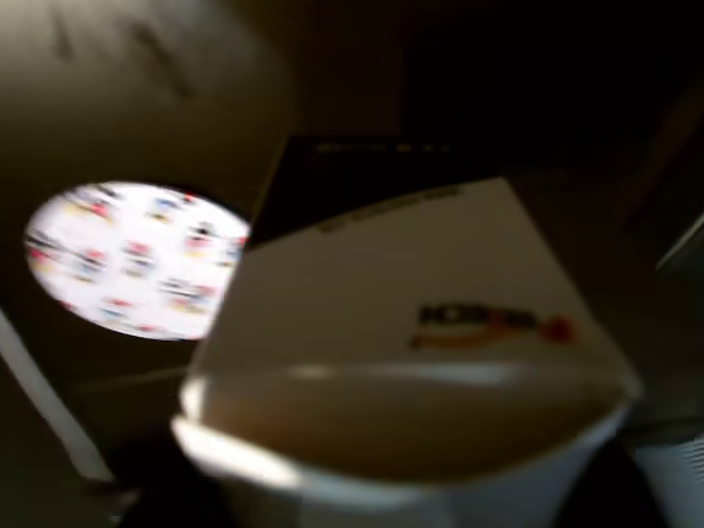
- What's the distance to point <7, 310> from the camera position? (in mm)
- Approximately 199 millimeters.
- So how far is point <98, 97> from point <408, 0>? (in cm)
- Straight line: 16.8 centimeters.
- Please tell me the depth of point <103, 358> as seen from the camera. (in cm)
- It's roughly 21.6 centimeters from the lens.
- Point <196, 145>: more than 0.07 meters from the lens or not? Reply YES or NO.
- YES.
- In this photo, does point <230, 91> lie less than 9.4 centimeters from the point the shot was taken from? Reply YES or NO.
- NO.
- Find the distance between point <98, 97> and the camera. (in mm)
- Point <98, 97> sits about 153 millimeters away.
